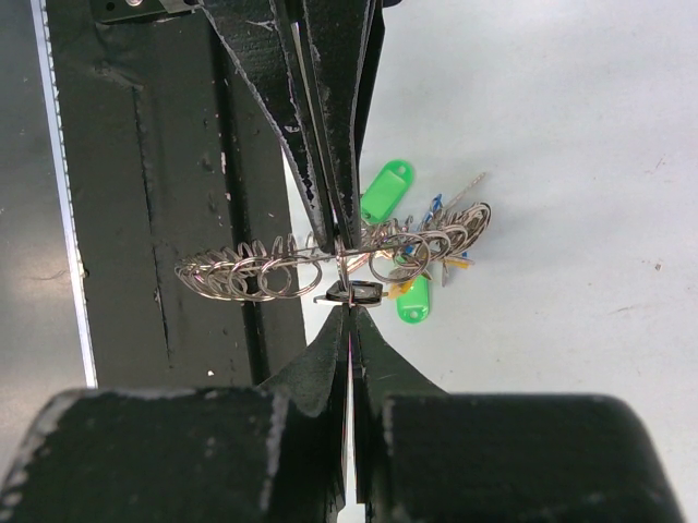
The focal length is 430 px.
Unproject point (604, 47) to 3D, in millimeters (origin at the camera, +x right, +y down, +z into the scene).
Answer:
(170, -147, 286)

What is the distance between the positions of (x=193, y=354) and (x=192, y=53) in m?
0.219

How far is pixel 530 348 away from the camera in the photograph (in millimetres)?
298

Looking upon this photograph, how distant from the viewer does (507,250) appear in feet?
0.972

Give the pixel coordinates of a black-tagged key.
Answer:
(351,292)

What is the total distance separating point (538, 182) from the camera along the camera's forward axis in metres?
0.293

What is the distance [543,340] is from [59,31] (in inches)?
16.39

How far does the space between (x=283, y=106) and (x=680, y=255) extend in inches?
11.92

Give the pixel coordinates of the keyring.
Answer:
[286,265]

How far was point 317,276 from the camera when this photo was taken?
284 millimetres

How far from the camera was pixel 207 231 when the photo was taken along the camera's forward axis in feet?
1.017

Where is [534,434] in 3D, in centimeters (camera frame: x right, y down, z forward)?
(1.4, 1.3, 3.2)

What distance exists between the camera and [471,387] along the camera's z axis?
0.302 metres

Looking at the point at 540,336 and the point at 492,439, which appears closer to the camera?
the point at 492,439

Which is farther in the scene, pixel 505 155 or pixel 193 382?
pixel 193 382

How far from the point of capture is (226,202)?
30.9 cm

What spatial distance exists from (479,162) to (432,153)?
0.109ft

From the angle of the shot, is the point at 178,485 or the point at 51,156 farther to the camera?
the point at 51,156

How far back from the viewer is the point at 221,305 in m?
0.312
